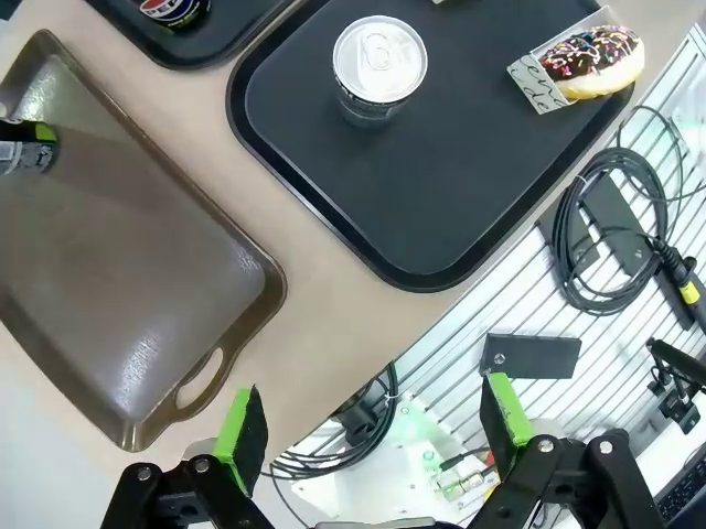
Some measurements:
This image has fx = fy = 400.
From the lens, the spot at (179,427) is about 377 mm away.
The segment joining the spot at (389,339) and the spot at (354,74) has a length of 235 mm.
Looking through the camera, the spot at (86,445) is about 390 mm away.
Measured from the camera, the farther of the spot at (167,84) and the spot at (533,282) is the spot at (533,282).
Between the spot at (167,84) and the spot at (231,47), the distance is 67 mm.
In this image, the spot at (231,47) is behind the spot at (354,74) by roughly 94 mm.
The straight-line distance between the spot at (533,282) and the spot at (179,427) is 471 mm.
